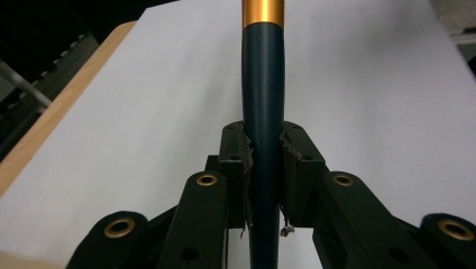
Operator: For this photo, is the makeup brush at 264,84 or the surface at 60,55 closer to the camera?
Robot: the makeup brush at 264,84
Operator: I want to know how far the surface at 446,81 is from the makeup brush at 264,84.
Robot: 0.23 meters
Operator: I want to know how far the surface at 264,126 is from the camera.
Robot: 0.09 meters
